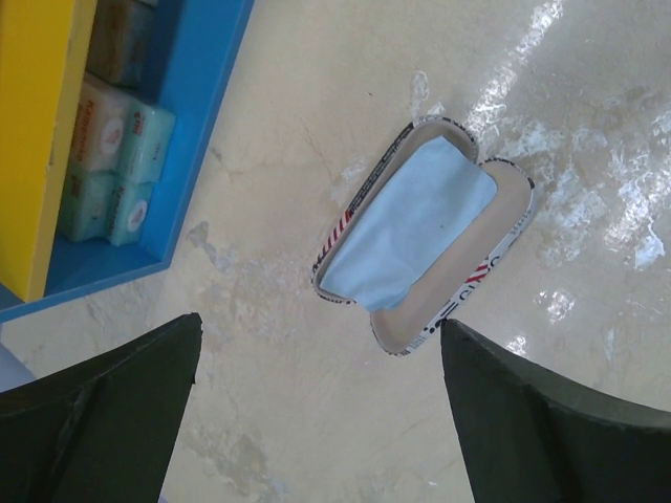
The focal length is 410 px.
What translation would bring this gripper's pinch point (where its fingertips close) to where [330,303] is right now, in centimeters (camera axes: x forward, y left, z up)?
(21.5, 0.2, -1.9)

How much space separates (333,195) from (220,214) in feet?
0.391

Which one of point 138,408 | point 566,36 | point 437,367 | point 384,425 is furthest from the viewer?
point 384,425

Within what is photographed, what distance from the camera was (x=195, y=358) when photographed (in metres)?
0.140

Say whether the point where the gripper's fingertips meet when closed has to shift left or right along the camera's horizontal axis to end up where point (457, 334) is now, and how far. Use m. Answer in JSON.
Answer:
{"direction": "right", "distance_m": 0.044}

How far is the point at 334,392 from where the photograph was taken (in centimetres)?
38.2

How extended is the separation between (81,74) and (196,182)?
15.5 cm

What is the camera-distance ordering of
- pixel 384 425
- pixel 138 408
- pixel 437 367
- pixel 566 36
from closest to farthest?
pixel 138 408 → pixel 566 36 → pixel 437 367 → pixel 384 425

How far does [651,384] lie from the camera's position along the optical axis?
279 millimetres

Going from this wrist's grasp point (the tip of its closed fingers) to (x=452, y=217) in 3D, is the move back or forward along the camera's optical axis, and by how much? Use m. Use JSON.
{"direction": "forward", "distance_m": 0.146}

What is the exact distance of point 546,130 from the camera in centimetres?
27.1

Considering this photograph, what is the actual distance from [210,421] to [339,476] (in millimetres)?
158

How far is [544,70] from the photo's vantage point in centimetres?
26.4

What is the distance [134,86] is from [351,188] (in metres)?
0.222

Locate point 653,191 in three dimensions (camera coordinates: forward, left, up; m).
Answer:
(0.255, -0.197, 0.040)

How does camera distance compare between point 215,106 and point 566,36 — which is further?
point 215,106

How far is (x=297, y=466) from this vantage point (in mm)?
420

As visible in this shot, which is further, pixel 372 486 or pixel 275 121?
pixel 372 486

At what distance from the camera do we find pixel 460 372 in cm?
12.0

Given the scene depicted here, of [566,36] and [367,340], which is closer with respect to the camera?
[566,36]

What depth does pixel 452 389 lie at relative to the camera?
0.129 m

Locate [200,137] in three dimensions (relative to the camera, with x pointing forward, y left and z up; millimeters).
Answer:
(365, 127, 105)

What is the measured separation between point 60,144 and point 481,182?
276mm

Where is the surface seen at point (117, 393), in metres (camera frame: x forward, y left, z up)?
(0.090, 0.050, -0.031)

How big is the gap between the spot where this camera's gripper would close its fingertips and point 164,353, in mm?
54

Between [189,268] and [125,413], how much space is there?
1.124 ft

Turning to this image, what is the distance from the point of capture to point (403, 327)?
1.023 feet
